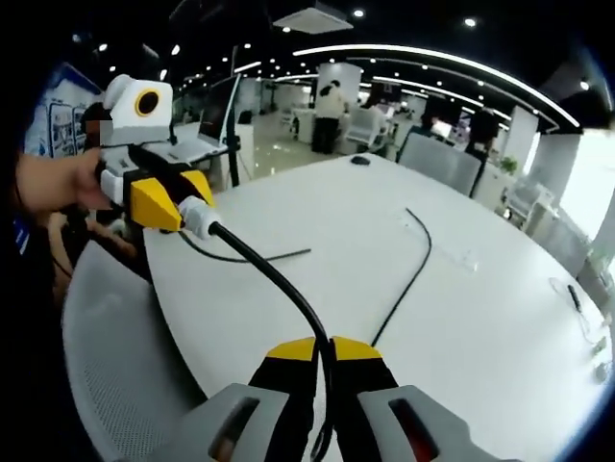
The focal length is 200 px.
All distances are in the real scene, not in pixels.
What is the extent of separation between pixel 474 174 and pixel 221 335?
1.205 m

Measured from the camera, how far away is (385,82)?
2.616m

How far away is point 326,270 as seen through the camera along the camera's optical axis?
0.396m

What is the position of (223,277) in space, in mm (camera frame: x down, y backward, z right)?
(72, -357, -179)

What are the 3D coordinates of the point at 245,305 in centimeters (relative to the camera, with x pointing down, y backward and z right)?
(11.1, -31.7, -12.0)

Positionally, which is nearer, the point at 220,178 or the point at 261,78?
the point at 220,178

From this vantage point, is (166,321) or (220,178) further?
(220,178)

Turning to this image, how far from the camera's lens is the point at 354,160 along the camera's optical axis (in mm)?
941

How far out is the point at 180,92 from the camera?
3379 millimetres

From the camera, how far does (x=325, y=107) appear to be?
2.951 metres

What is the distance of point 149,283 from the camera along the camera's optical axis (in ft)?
1.066

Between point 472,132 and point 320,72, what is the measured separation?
14.458 feet

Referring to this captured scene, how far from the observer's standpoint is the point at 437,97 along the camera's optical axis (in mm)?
2316

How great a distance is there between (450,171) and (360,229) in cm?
77.9

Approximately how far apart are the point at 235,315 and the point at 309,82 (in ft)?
21.022

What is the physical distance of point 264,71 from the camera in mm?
4334

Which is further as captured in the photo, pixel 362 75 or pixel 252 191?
pixel 362 75

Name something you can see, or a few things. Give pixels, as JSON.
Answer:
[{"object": "blue wall panels", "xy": [48, 116]}]
